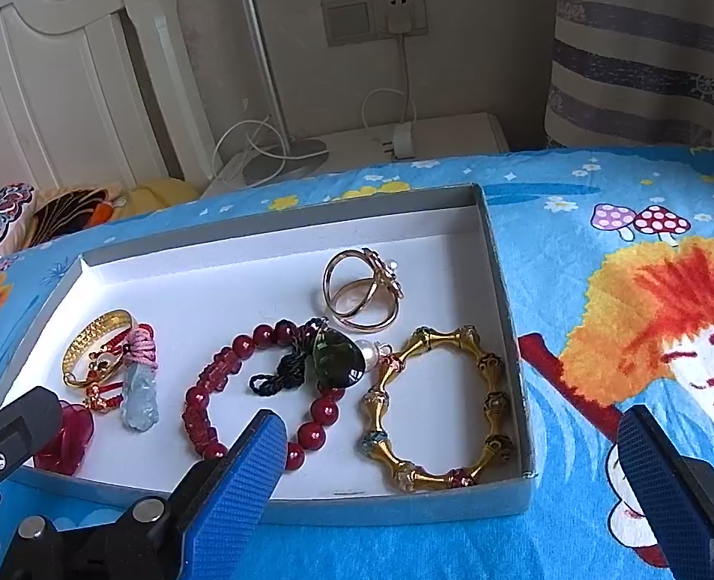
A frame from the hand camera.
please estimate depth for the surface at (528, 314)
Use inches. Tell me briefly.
In this image, the depth of the surface at (528, 314) is roughly 8.2 in.
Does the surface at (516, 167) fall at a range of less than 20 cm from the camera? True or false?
false
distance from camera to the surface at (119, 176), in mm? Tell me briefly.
The surface at (119, 176) is at a depth of 896 mm.
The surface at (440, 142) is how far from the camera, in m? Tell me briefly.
The distance between the lens and the surface at (440, 142) is 0.701 m.
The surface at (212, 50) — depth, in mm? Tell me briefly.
Along the camera's viewing axis, the surface at (212, 50) is 755 mm out.
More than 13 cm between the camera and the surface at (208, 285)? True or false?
true
